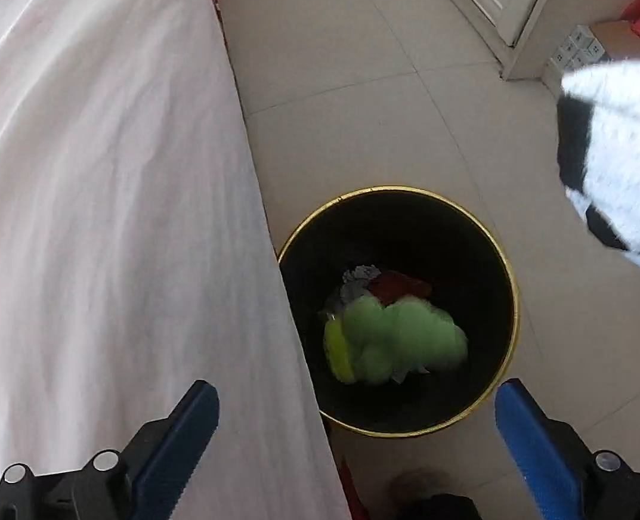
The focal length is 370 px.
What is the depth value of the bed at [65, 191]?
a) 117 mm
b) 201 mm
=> a
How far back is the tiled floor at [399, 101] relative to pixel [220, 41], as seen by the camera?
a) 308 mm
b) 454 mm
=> b
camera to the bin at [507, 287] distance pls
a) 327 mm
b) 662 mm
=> a
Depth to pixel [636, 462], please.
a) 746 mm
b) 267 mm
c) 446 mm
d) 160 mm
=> c
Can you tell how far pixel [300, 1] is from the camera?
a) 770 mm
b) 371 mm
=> a
